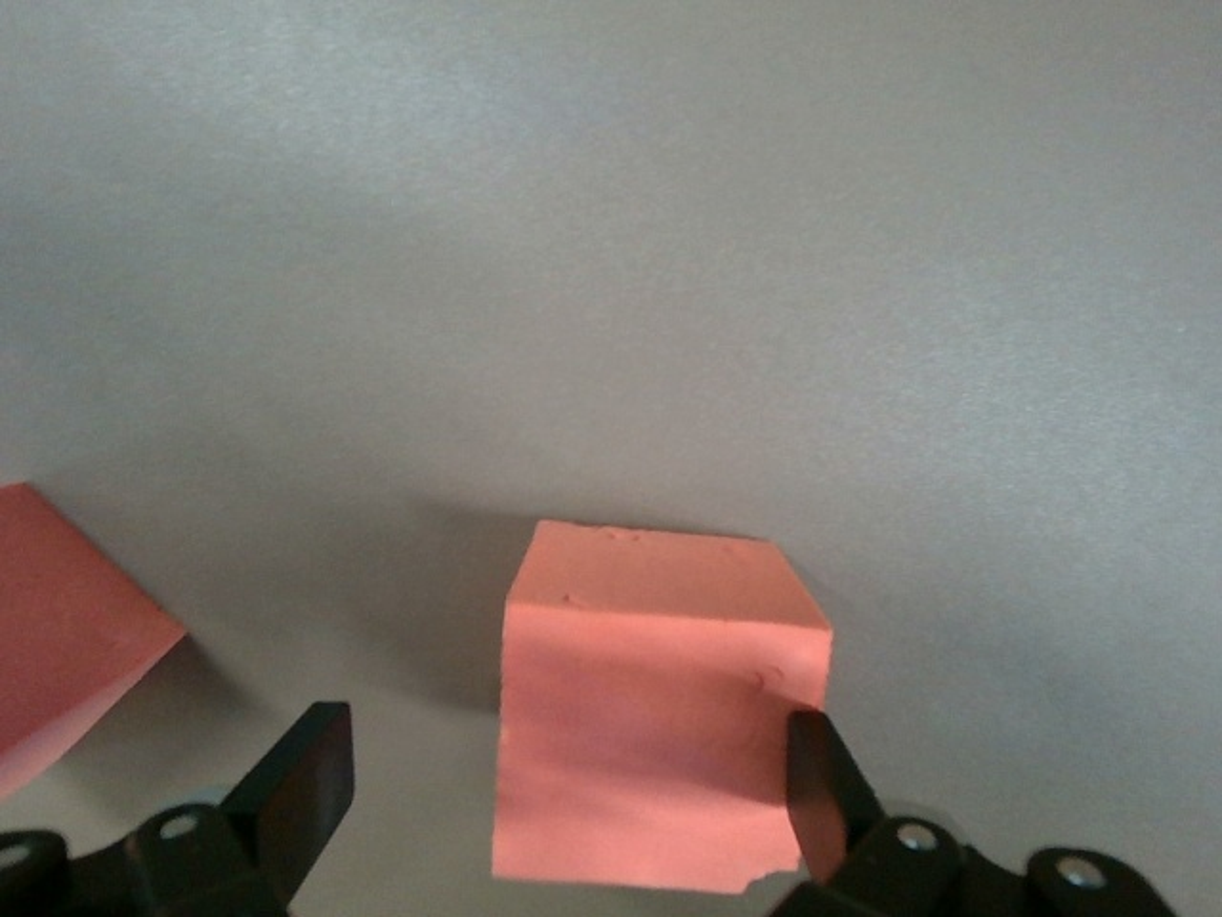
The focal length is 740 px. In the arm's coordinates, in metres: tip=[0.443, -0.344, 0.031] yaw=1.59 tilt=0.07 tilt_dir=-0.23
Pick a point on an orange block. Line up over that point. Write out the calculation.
Orange block: pixel (663, 650)
Spot straight below the gripper: (570, 746)
Offset right in the picture: about 0.020 m
Offset up in the picture: about 0.031 m
Picture right, in the arm's axes = (cos(yaw), sin(yaw)) = (cos(1.59), sin(1.59)) = (-0.019, 1.000)
Picture up, in the arm's axes = (-sin(yaw), cos(yaw)) = (-1.000, -0.019)
Move = offset right * picture right + offset up * picture up = 0.020 * (-0.019, 1.000) + 0.031 * (-1.000, -0.019) = (-0.031, 0.019) m
Target = tip + move = (0.443, -0.344) + (-0.031, 0.019) = (0.412, -0.325) m
Length of the move = sqrt((-0.031)^2 + 0.019^2) = 0.036 m
Lined up to begin with (within 0.02 m)? 0.036 >= 0.02, so no
